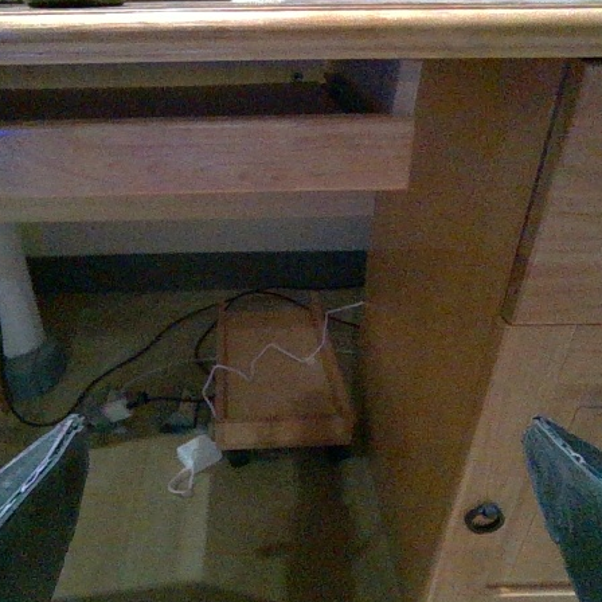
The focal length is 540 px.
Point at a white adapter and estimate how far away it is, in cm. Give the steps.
Location: (192, 454)
Edges: (168, 488), (211, 440)
Apparent span = sqrt((211 - 168)^2 + (488 - 440)^2) = 64 px
Actual span: about 11.5 cm
Depth = focal length * actual span / apparent span = 540 * 11.5 / 64 = 97.0 cm
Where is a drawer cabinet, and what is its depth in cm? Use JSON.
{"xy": [595, 391], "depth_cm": 47.2}
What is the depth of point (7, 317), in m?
1.046
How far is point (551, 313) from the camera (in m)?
0.429
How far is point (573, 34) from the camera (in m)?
0.311
